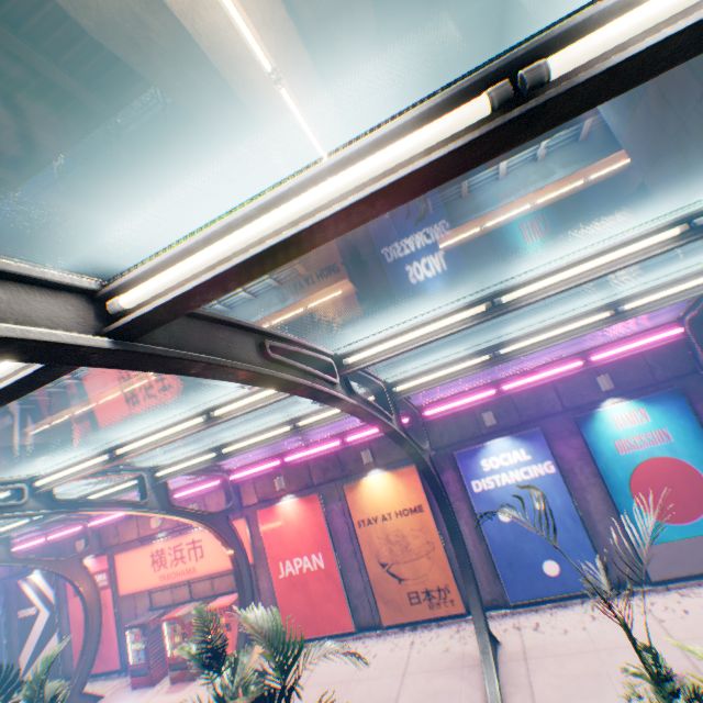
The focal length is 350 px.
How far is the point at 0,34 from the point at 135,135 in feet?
17.3

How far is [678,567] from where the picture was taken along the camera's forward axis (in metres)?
8.85

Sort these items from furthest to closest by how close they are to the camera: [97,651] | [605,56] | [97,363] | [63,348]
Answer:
[97,651] → [97,363] → [63,348] → [605,56]

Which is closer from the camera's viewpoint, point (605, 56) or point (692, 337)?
point (605, 56)

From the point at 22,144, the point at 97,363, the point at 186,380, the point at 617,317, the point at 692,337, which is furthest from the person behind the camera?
the point at 186,380

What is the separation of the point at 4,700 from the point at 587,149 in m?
26.6

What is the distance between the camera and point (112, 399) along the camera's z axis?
25.2 metres

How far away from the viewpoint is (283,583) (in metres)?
12.2

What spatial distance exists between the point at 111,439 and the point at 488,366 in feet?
164

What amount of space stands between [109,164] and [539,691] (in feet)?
61.9

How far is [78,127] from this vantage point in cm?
914

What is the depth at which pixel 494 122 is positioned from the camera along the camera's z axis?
4.55ft

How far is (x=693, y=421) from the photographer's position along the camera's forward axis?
30.0ft

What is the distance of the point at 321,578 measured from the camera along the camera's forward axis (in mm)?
11844

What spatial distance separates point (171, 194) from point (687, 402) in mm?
16888

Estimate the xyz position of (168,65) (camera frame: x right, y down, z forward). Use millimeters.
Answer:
(-3423, -5355, 6578)

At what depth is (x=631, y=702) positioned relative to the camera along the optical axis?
20.6ft

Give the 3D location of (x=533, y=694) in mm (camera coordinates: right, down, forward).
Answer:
(3669, 6927, 7094)

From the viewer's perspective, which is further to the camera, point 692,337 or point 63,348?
point 692,337

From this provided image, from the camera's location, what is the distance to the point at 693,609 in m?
7.96

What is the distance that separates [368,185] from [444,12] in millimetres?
11195

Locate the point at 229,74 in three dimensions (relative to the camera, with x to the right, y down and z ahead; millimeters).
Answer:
(-2153, -4876, 6180)
